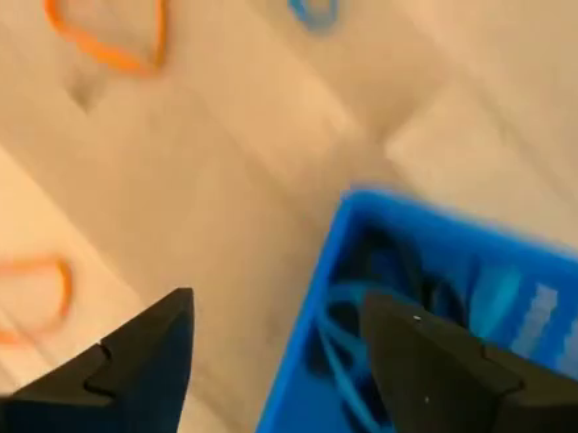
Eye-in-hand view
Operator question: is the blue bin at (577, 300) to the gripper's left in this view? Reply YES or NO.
NO
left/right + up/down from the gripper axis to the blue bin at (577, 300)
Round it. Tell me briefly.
You'd move 12 cm to the right and 3 cm down.
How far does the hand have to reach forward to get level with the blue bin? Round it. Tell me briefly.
About 6 cm along the axis.
